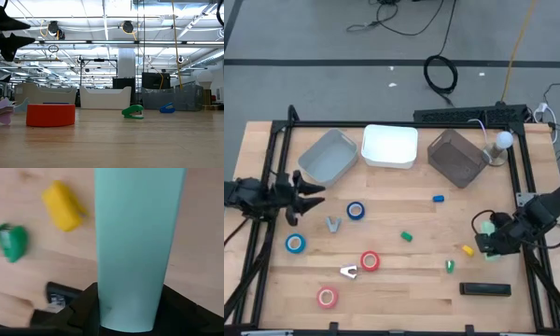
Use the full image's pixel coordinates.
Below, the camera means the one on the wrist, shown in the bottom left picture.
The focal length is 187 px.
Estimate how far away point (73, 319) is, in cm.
6.4
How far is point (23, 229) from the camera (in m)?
0.191
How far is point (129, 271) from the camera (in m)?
0.073
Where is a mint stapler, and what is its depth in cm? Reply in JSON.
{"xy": [137, 238], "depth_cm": 6.6}
